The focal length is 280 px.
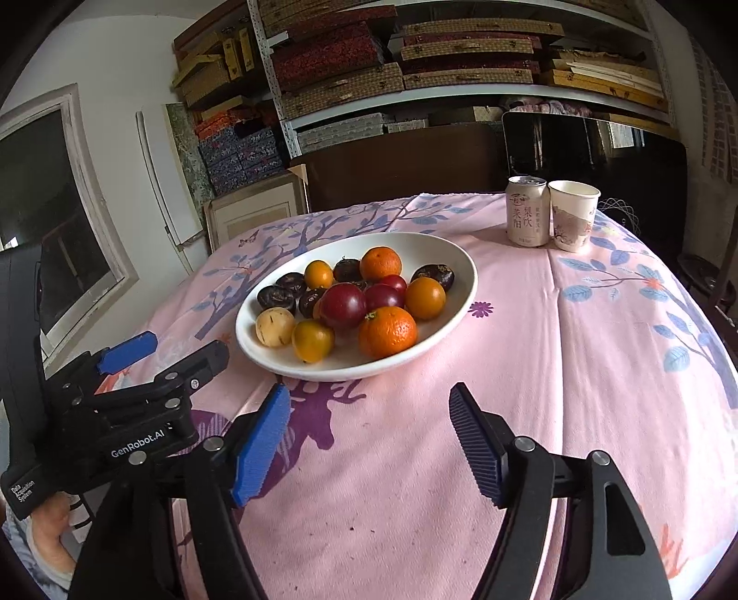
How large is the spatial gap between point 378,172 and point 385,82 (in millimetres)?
404

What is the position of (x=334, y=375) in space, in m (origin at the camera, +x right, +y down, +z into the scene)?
(-0.025, 0.041, 0.191)

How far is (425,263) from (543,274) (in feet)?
0.469

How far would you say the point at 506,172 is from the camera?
0.931 meters

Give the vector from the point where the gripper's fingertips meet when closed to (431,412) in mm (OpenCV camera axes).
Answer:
(42, 34, 63)

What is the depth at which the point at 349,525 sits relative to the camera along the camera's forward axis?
0.137 meters

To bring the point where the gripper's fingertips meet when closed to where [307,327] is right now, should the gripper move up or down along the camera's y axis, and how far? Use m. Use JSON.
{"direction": "up", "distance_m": 0.027}

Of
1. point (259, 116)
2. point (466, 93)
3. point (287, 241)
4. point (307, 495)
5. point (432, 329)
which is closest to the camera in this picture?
point (307, 495)

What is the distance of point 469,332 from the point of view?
24.3 centimetres

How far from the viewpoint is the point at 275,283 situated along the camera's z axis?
0.350 meters

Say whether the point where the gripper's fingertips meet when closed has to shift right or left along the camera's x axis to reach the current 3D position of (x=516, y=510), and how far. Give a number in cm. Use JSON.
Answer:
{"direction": "right", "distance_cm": 3.3}

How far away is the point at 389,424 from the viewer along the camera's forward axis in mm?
193

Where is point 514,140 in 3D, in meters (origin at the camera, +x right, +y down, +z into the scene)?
(0.522, -0.636, 0.797)

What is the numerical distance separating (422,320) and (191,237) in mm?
1532

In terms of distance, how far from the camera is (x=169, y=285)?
118.6cm

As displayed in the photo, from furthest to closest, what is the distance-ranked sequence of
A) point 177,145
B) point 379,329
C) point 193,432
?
point 177,145, point 379,329, point 193,432

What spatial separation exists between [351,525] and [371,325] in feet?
0.459

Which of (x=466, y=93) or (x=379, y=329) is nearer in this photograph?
(x=379, y=329)

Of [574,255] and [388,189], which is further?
[388,189]

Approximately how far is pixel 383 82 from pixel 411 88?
0.114 metres

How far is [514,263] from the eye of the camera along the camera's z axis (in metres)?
0.313

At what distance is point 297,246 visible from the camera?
50.8 cm

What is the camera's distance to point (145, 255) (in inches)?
40.93

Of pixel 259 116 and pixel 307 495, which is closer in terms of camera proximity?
pixel 307 495

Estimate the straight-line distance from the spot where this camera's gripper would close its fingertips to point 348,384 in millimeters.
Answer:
105

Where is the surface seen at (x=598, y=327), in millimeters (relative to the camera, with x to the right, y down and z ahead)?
(207, 11, 198)

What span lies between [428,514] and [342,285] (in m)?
0.179
